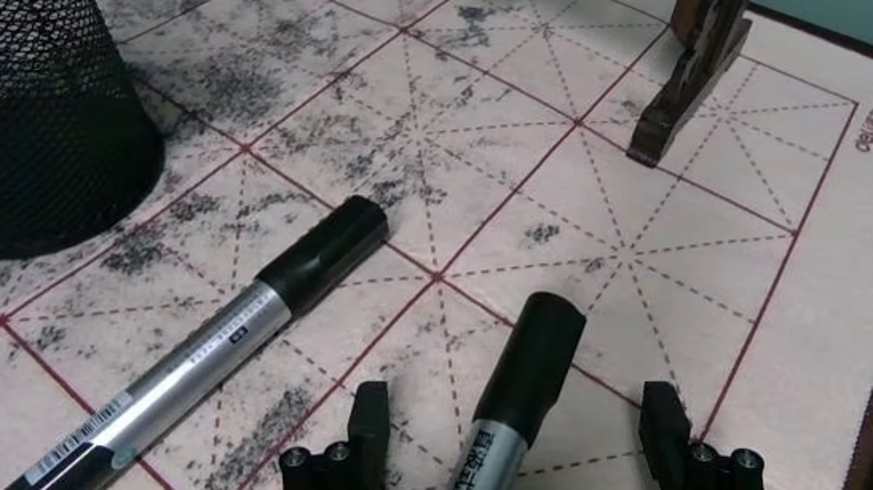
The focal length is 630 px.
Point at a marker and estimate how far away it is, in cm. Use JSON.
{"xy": [101, 449], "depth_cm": 16.6}
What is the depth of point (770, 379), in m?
0.205
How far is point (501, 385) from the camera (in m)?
0.182
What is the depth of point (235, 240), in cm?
22.8
